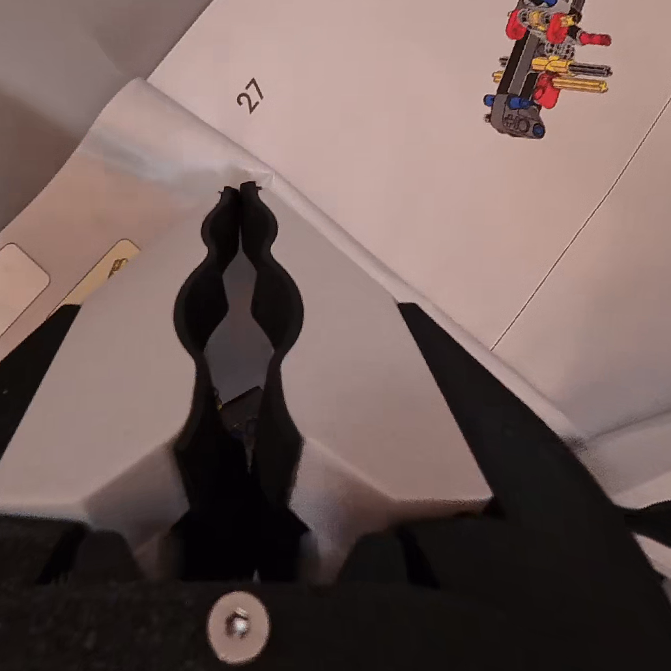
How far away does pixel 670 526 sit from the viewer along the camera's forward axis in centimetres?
14.5

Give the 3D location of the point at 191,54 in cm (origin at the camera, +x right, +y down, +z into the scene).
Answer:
(-4.3, -8.4, 14.1)

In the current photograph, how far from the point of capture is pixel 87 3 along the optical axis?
138 millimetres

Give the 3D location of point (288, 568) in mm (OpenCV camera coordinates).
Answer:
(-14, 60, 149)

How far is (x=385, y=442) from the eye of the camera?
7.7 centimetres

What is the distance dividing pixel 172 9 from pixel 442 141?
0.092m

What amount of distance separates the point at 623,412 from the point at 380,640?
5.47 inches

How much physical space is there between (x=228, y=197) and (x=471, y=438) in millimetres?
79

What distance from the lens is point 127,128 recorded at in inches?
5.06

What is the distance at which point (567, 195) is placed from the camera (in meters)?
0.166

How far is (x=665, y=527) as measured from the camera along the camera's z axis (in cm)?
14.5

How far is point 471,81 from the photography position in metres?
0.158

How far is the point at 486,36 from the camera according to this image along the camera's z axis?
159 millimetres

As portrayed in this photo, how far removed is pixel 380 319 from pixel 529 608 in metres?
0.046
